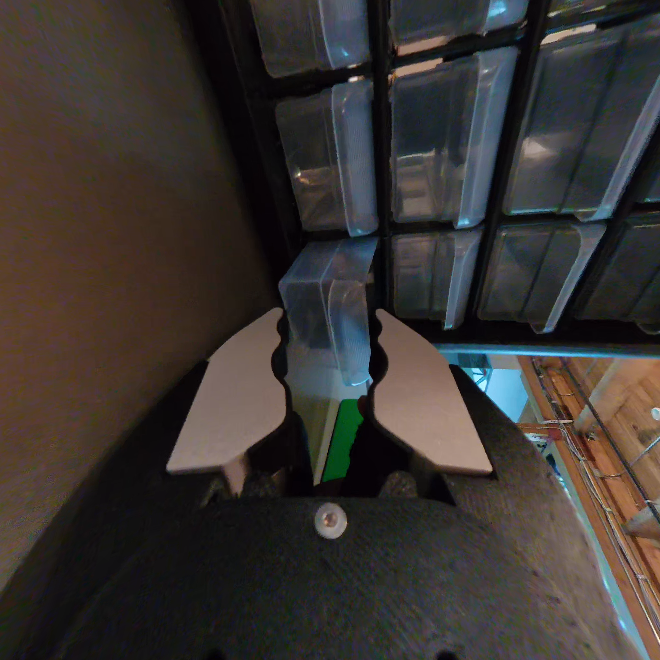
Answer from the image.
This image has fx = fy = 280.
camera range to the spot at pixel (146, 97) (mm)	79
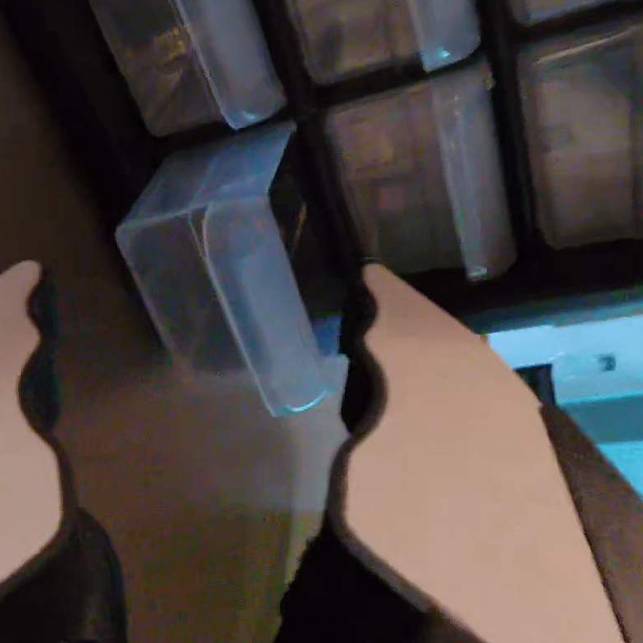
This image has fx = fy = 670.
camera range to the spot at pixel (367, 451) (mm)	86
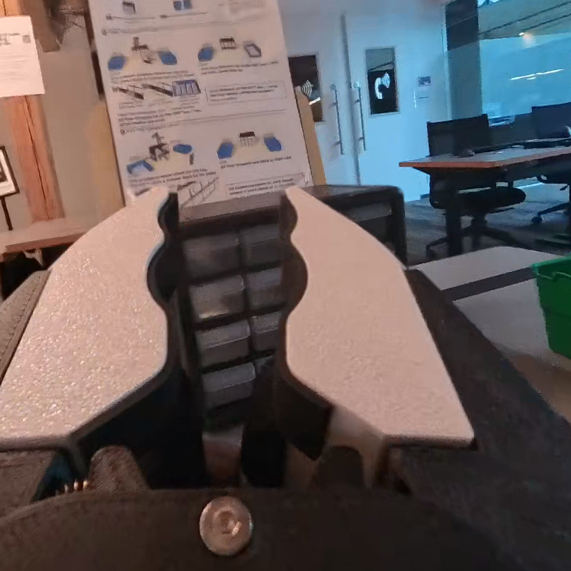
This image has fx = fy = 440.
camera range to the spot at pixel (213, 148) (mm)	605
